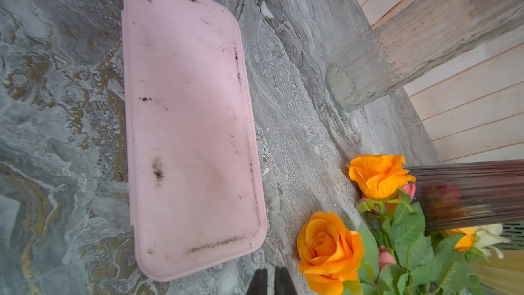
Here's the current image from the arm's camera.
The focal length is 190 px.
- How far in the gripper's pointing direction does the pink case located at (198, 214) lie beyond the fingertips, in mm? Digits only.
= 35
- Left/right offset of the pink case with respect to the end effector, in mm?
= 47 to the left
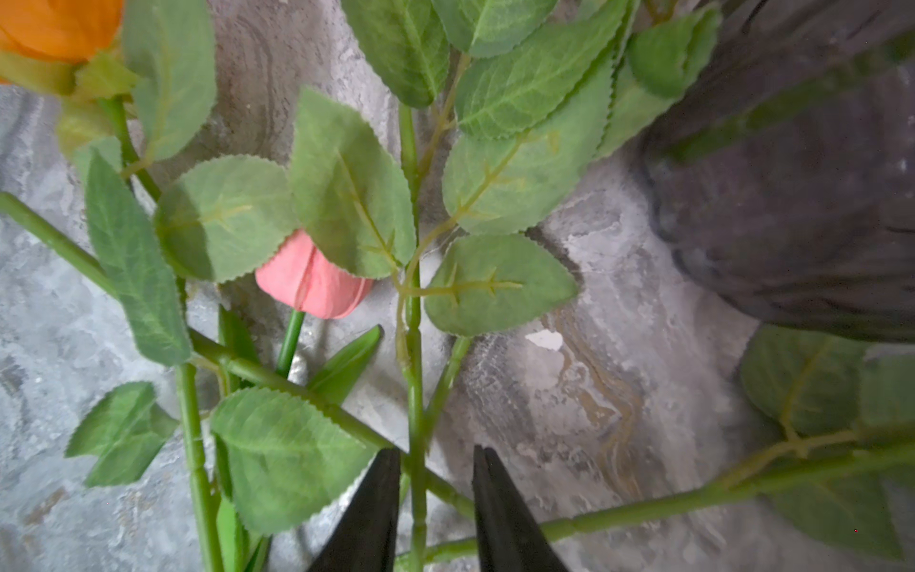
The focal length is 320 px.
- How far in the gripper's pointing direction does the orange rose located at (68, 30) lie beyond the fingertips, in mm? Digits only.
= 48
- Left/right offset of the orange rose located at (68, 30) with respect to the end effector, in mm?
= 107 to the left
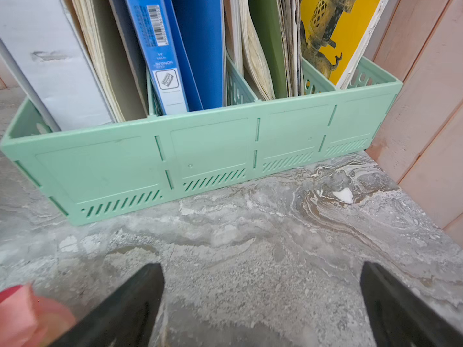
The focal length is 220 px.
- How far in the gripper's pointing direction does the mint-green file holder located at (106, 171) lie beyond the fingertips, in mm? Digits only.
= 74
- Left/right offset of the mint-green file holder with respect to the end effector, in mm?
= 117 to the left
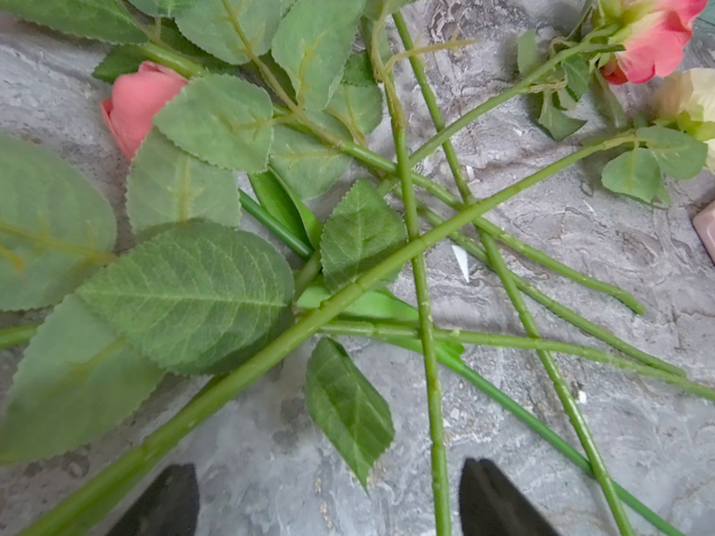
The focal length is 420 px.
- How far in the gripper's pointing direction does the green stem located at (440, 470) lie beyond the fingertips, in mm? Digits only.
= 30
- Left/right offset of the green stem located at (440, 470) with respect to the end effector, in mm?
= 37 to the right
